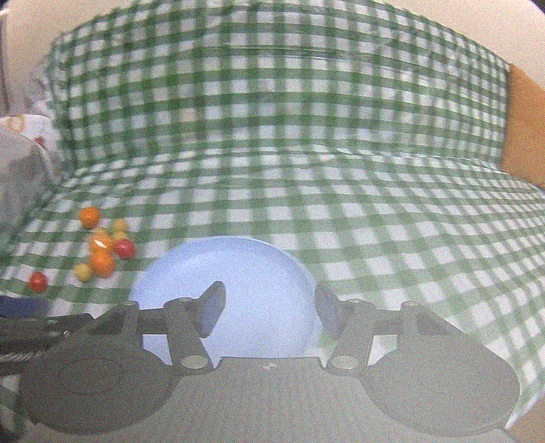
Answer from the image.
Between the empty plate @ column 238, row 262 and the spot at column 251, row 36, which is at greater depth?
the spot at column 251, row 36
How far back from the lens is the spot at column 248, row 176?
47.9cm
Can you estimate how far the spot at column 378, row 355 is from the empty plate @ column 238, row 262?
19.5cm
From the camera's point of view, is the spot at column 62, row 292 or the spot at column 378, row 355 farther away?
the spot at column 62, row 292
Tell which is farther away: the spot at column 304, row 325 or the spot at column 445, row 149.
the spot at column 445, row 149
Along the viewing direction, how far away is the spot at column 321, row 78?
52.2cm
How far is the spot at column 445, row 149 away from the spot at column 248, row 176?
60.1cm
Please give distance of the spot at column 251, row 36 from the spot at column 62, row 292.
61.5cm
